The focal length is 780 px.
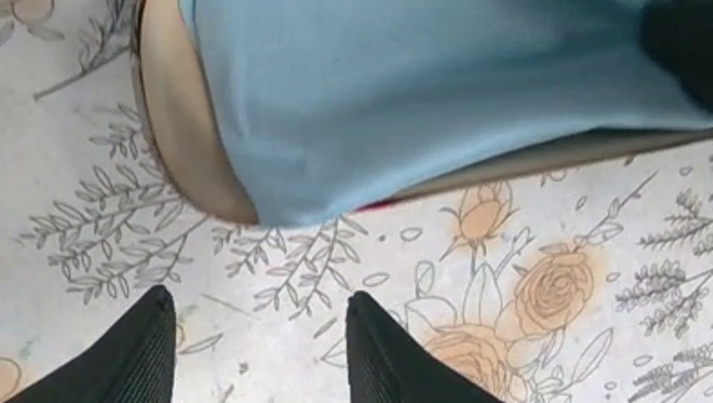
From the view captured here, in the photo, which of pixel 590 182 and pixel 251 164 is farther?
pixel 590 182

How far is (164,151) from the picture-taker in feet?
0.541

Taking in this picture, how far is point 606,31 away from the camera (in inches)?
7.51

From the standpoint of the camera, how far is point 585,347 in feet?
0.825

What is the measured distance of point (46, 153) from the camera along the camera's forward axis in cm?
16.8

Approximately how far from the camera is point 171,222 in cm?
18.6

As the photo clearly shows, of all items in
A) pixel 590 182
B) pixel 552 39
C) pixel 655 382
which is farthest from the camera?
pixel 655 382

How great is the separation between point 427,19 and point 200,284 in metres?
0.084

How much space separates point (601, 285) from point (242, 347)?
0.368ft

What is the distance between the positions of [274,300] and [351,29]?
74 mm

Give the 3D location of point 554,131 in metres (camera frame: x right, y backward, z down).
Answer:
(0.043, -0.178, -0.015)

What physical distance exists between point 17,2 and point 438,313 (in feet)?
0.450

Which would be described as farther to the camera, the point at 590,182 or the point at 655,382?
the point at 655,382

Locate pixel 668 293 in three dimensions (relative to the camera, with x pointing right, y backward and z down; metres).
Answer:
(0.097, -0.257, 0.029)

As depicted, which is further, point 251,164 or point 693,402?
point 693,402

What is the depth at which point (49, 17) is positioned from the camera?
0.523 feet

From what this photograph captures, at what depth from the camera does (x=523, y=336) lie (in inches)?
9.46

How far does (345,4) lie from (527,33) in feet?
0.144

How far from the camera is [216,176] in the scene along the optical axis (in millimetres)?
164

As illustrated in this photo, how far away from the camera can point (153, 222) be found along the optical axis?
0.602 feet

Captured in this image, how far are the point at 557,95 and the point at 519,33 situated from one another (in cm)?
1.7

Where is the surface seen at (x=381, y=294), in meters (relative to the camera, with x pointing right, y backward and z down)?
(0.006, -0.216, 0.026)

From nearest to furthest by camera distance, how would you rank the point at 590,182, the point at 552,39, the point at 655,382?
the point at 552,39
the point at 590,182
the point at 655,382
